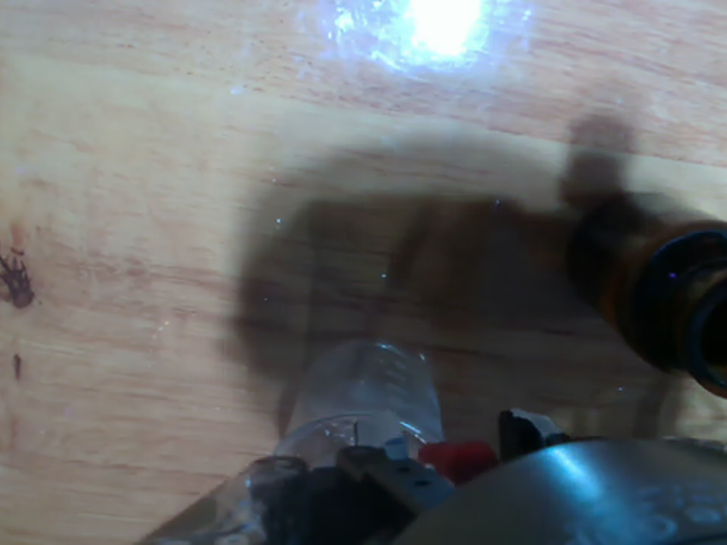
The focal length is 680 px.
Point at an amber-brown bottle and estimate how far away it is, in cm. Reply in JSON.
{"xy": [682, 279], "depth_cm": 21.3}
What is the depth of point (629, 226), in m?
0.259
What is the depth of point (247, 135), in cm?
29.9
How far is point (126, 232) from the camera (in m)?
0.314
